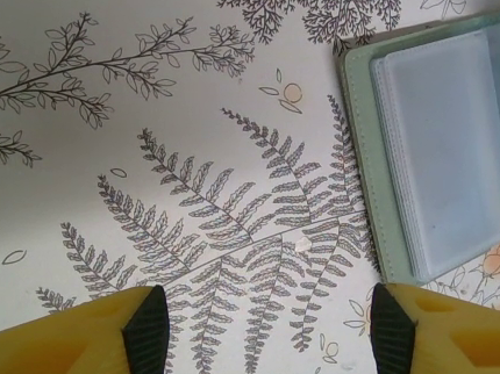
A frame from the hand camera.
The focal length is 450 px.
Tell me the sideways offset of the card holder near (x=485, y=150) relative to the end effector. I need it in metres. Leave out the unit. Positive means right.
0.095

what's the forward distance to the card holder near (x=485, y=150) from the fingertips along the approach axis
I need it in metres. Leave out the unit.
0.104

